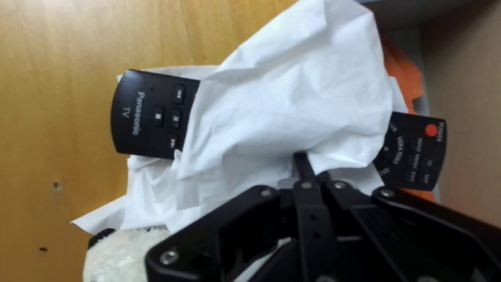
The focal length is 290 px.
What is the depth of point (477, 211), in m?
0.402
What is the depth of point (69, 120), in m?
0.185
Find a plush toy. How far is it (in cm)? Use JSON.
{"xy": [119, 247], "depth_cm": 14.7}
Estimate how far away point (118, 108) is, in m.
0.166
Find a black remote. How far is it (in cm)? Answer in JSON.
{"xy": [154, 98], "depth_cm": 16.8}
